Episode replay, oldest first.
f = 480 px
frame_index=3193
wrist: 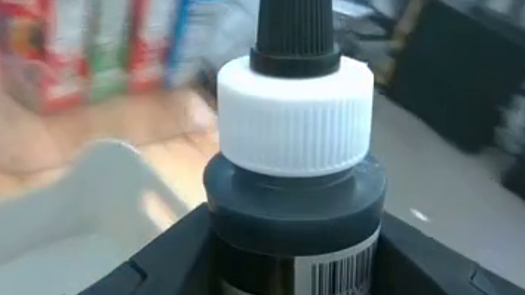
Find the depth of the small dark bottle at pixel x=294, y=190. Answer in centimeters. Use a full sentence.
The photo places the small dark bottle at pixel x=294, y=190 at a depth of 8.1 cm.
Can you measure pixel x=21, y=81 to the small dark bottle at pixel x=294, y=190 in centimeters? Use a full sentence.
The distance separating pixel x=21, y=81 and the small dark bottle at pixel x=294, y=190 is roughly 39.7 cm.
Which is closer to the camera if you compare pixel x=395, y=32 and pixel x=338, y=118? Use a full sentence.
Between pixel x=395, y=32 and pixel x=338, y=118, the lens is nearest to pixel x=338, y=118.
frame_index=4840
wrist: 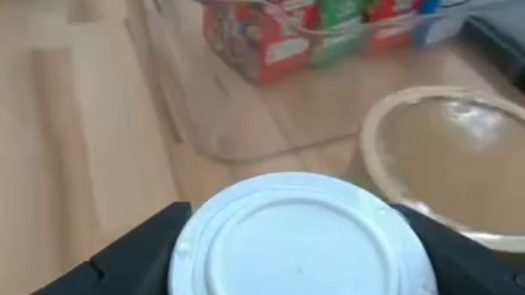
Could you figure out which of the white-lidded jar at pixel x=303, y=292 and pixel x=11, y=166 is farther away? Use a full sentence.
Between the white-lidded jar at pixel x=303, y=292 and pixel x=11, y=166, the greater distance from the camera belongs to pixel x=11, y=166.
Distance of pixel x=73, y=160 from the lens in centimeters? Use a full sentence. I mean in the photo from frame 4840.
The depth of pixel x=73, y=160 is 26.8 cm.
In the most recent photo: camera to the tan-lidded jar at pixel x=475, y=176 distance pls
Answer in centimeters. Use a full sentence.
The estimated depth of the tan-lidded jar at pixel x=475, y=176 from the camera is 12.2 cm.
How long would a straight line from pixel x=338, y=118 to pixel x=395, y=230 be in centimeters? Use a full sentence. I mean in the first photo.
Going straight from pixel x=338, y=118 to pixel x=395, y=230 covers 2.6 cm.
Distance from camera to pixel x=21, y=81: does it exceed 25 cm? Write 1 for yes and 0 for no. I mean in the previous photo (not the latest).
1
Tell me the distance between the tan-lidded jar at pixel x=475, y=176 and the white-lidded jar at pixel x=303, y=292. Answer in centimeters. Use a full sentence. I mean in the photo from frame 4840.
The tan-lidded jar at pixel x=475, y=176 and the white-lidded jar at pixel x=303, y=292 are 6.5 cm apart.
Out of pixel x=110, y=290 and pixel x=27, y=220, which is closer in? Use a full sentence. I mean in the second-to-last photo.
Of pixel x=110, y=290 and pixel x=27, y=220, the lower depth value goes to pixel x=110, y=290.
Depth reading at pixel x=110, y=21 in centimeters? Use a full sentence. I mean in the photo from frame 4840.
From the lens, pixel x=110, y=21 is about 37.6 cm away.
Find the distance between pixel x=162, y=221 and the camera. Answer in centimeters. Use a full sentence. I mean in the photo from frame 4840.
The scene depth at pixel x=162, y=221 is 9.2 cm.
